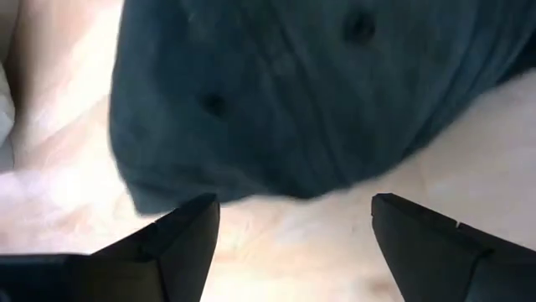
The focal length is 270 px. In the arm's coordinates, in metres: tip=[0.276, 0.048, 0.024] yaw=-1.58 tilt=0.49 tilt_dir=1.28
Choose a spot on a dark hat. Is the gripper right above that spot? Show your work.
Dark hat: at (293, 92)
Spot straight below the gripper: (316, 180)
Offset right in the picture ~ -0.010 m
Offset up in the picture ~ 0.041 m
Picture right, in the arm's axes = (cos(yaw), sin(yaw)) = (cos(-1.58), sin(-1.58)) = (-0.009, -1.000)
Picture up, in the arm's axes = (-sin(yaw), cos(yaw)) = (1.000, -0.009)
Move = offset right * picture right + offset up * picture up = -0.010 * (-0.009, -1.000) + 0.041 * (1.000, -0.009) = (0.041, 0.010) m
New position = tip + move = (0.276, 0.048) + (0.041, 0.010) = (0.317, 0.058) m
Distance to move = sqrt(0.041**2 + 0.010**2) = 0.042 m
Lined up (within 0.02 m)? 0.042 >= 0.02, so no
